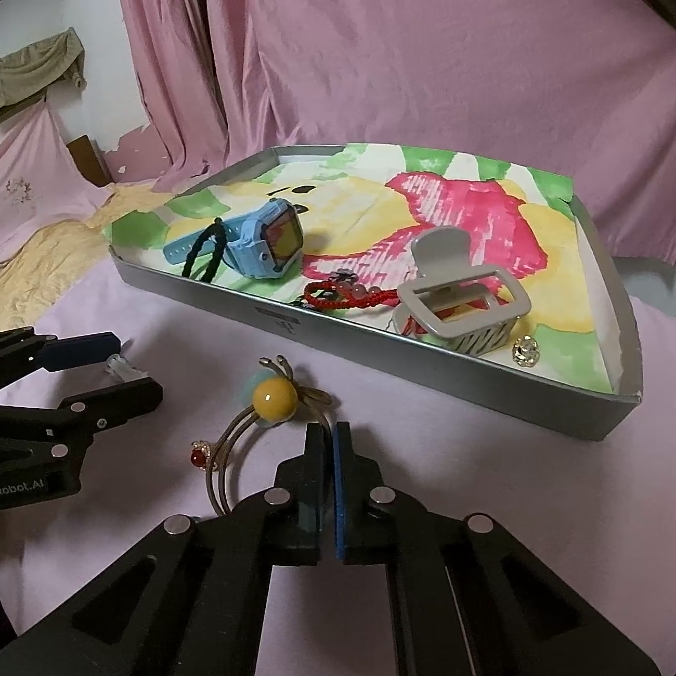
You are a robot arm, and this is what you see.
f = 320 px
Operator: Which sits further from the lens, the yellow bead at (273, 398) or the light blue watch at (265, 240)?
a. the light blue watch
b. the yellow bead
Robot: a
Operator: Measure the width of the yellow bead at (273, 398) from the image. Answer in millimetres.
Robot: 17mm
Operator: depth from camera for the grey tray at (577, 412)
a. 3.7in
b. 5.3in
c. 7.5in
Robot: a
